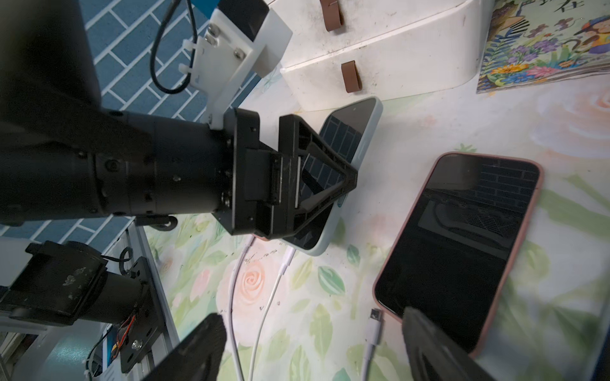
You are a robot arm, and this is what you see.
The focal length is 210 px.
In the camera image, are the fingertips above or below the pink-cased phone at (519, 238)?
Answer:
below
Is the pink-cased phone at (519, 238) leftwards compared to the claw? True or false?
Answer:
false
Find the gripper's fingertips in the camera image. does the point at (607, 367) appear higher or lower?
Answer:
lower
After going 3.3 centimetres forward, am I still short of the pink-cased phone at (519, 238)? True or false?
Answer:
true
